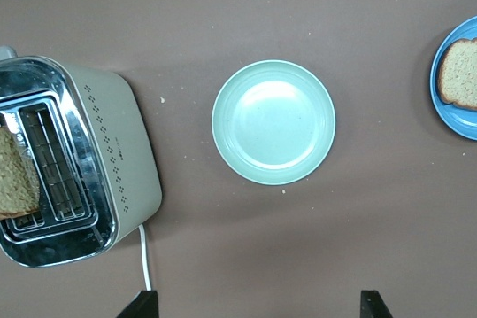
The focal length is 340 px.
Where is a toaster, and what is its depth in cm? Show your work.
Location: (72, 115)
Edges: (79, 66), (79, 259)
Apparent size = 259 - 66 = 193 px
True size ≈ 24.0 cm
Depth = focal length * true size / apparent size = 340 * 24.0 / 193 = 42.3 cm
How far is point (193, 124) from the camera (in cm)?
57.5
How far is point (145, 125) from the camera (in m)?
0.57
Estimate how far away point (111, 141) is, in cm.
44.1
